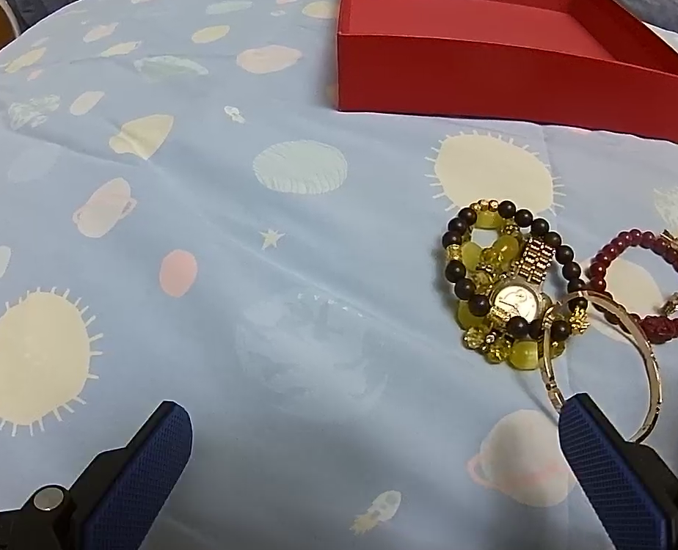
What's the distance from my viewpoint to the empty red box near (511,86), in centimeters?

22.1

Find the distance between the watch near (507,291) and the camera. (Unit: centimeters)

15.6

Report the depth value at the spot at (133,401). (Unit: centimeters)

14.3

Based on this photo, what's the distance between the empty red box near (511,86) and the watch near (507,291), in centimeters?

13.3

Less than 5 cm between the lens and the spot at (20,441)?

No.

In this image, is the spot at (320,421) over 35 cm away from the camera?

No.

